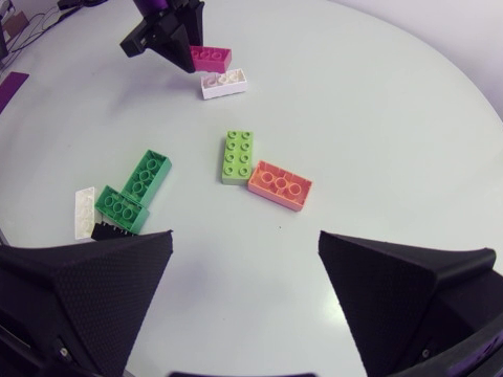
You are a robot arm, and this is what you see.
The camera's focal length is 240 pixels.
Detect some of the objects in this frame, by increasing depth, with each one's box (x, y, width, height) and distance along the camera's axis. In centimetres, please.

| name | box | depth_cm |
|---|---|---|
| white toy brick | [74, 187, 23, 53] | 23.4 |
| lime green toy brick | [95, 185, 54, 49] | 23.9 |
| lime green toy brick | [122, 150, 50, 57] | 25.3 |
| lime green toy brick | [221, 131, 33, 53] | 26.7 |
| white toy brick | [201, 68, 46, 31] | 32.3 |

